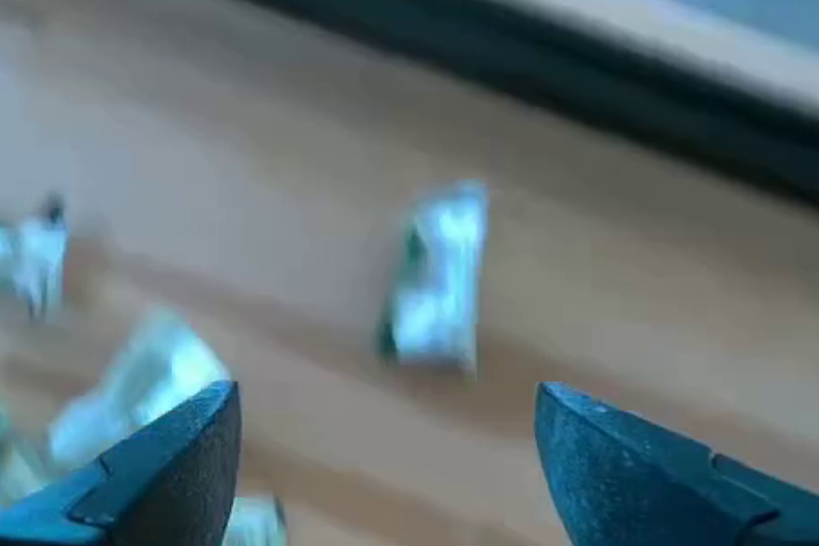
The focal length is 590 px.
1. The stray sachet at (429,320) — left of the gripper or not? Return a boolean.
false
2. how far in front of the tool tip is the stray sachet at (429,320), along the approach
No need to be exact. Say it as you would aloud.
sixty-four millimetres
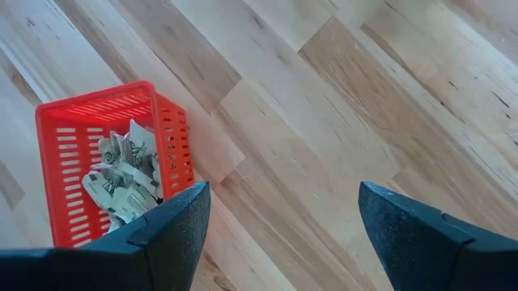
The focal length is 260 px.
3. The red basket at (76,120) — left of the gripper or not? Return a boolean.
true
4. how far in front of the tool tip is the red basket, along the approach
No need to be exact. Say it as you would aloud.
one hundred twenty-nine millimetres
